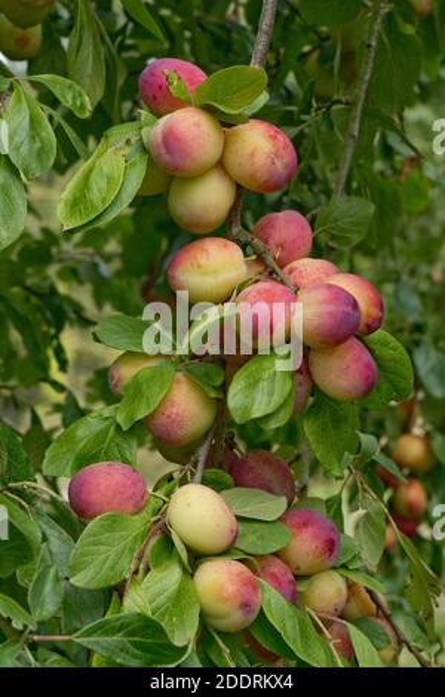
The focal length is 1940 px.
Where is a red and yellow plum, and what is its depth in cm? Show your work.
Location: (107, 490)
Edges: (68, 494), (146, 487)
Apparent size = sqrt((146 - 68)^2 + (494 - 487)^2) = 78 px
Physical size: about 4.8 cm
Distance = focal length * physical size / apparent size = 1940 * 4.8 / 78 = 119.4 cm
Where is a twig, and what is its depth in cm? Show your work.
Location: (398, 631)
Edges: (368, 589), (426, 666)
Apparent size = sqrt((426 - 368)^2 + (666 - 589)^2) = 96 px
Physical size: about 7.0 cm
Distance = focal length * physical size / apparent size = 1940 * 7.0 / 96 = 141.5 cm
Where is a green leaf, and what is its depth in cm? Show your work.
Location: (131, 641)
Edges: (77, 632), (186, 653)
Apparent size = sqrt((186 - 77)^2 + (653 - 632)^2) = 111 px
Physical size: about 6.3 cm
Distance = focal length * physical size / apparent size = 1940 * 6.3 / 111 = 110.1 cm
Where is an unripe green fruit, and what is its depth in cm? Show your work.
Location: (202, 519)
Edges: (177, 491), (227, 547)
Apparent size = sqrt((227 - 177)^2 + (547 - 491)^2) = 75 px
Physical size: about 4.5 cm
Distance = focal length * physical size / apparent size = 1940 * 4.5 / 75 = 116.4 cm
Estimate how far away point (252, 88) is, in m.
1.238
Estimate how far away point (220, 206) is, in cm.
125.9
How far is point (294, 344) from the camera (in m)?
1.212
